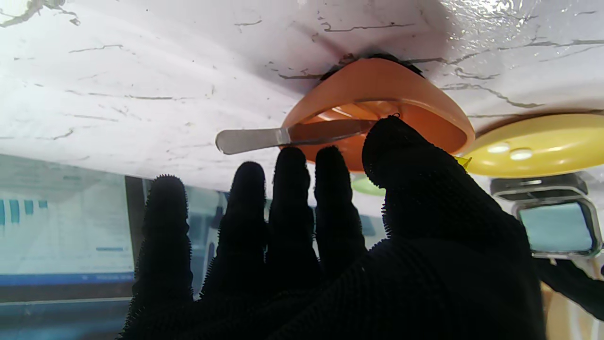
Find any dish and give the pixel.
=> (400, 89)
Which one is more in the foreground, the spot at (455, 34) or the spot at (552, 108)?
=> the spot at (455, 34)
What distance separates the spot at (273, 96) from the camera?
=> Roughly 17.7 cm from the viewpoint.
